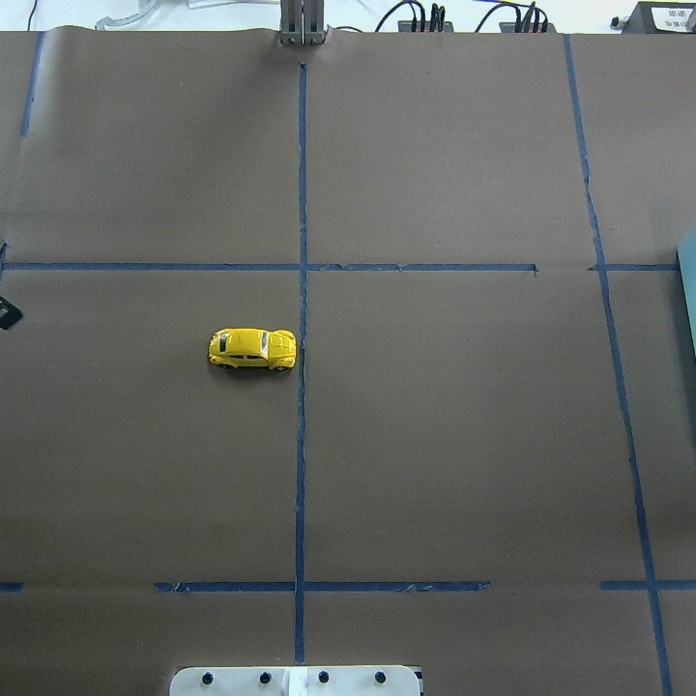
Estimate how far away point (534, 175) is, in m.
0.953
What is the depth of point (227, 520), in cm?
78.5
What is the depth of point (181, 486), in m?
0.796
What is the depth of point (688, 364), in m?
0.850
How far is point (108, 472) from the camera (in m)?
0.799
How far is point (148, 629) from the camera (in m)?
0.739
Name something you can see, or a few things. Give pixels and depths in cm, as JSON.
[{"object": "black power strip", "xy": [403, 17], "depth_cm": 118.3}, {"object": "aluminium frame post", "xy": [302, 22], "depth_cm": 99.1}]
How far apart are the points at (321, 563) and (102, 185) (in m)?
0.587
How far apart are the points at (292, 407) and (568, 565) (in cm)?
36.6
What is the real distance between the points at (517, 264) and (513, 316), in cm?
7.5
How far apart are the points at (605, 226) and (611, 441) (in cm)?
30.1
